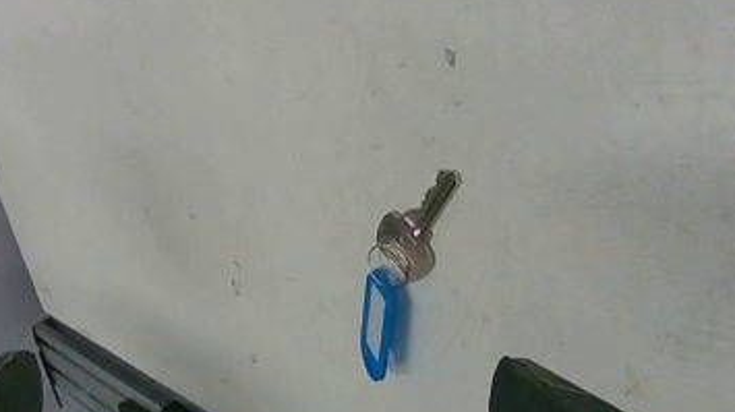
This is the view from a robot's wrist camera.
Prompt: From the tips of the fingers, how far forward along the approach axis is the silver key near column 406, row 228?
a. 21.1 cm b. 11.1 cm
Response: b.

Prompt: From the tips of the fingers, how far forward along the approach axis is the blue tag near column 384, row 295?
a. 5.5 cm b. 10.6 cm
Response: b.

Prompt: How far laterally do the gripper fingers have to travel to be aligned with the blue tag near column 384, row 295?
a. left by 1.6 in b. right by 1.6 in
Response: b.

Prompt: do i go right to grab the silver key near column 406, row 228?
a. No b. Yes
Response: b.

